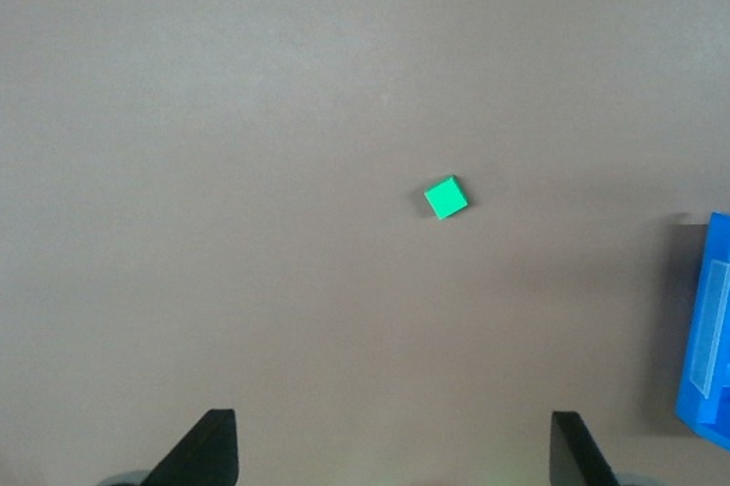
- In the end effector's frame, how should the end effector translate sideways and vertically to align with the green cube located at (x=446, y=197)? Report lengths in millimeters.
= 30 to the right, 76 up
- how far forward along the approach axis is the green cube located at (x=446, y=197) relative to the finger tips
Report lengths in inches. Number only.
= 17.1
